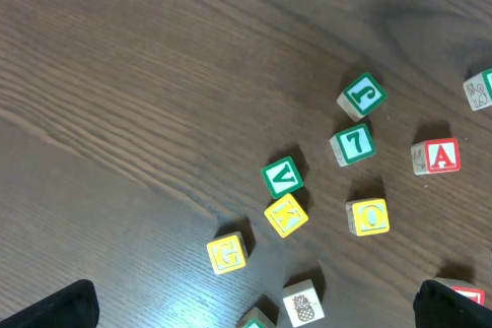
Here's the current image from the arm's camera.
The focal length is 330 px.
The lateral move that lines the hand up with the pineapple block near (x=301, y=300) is 4.4cm right.
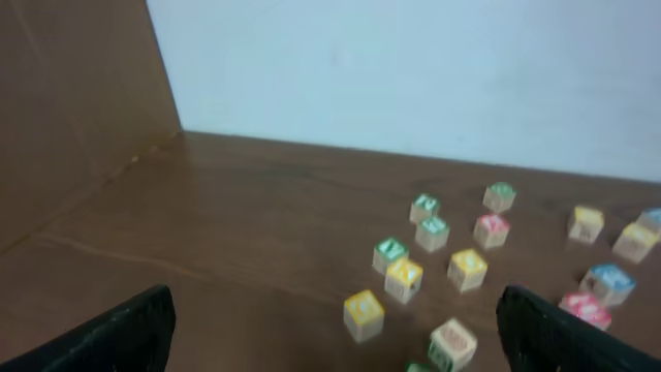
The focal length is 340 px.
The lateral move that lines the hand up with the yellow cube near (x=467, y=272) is 14.5cm right.
